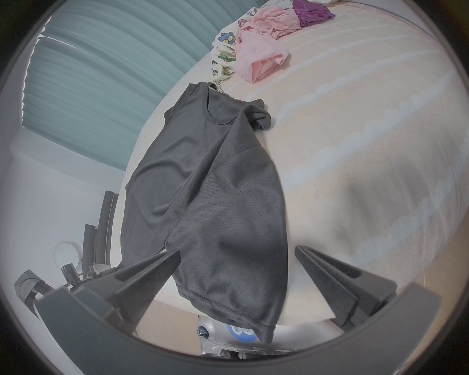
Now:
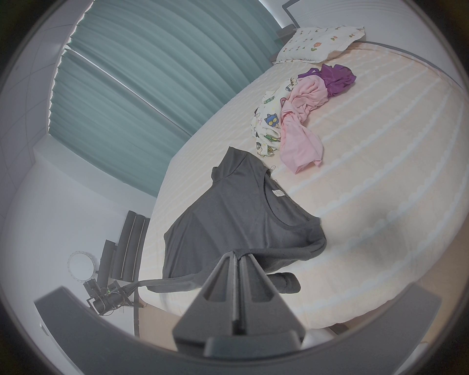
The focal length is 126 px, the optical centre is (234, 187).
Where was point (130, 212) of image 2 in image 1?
[107, 192]
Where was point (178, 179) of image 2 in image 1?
[143, 141]
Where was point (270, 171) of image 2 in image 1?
[222, 89]
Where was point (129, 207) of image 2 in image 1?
[105, 186]
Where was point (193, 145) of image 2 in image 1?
[161, 106]
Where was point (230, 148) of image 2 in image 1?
[189, 85]
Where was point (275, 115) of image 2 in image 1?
[230, 33]
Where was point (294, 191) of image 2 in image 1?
[250, 98]
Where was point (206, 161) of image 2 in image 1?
hidden
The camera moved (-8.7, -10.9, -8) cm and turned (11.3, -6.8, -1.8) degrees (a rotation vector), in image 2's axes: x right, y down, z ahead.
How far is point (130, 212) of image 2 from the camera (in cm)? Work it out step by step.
Same point in image 1: (107, 192)
Lens distortion: too large to triangulate
Depth by eye ≈ 185.0 cm
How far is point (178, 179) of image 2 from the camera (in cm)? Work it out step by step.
Same point in image 1: (143, 141)
Lens distortion: too large to triangulate
Depth by eye ≈ 86.0 cm
